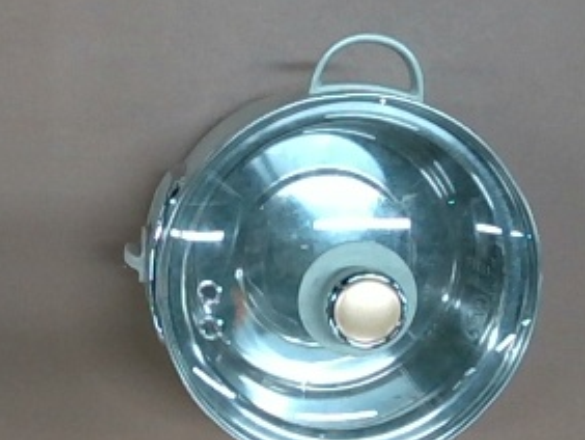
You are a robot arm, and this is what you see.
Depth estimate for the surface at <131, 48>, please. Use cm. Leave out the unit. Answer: 59.2
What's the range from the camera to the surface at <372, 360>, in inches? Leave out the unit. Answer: 23.2
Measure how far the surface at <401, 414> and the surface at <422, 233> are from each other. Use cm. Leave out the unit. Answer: 13.4
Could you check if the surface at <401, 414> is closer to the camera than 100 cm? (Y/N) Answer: Y.
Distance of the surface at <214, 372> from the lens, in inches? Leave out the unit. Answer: 20.4
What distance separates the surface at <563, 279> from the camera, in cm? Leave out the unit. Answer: 65.5
